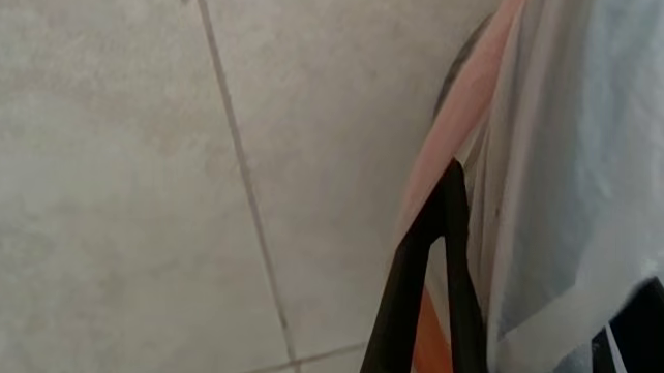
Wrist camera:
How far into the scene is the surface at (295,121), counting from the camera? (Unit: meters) 0.352 m
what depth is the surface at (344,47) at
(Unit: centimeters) 35.3 cm
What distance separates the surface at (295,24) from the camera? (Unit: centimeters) 35.3 cm
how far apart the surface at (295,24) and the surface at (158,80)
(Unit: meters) 0.073 m
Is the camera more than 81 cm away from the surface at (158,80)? no
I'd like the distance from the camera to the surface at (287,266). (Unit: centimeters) 35.3 cm
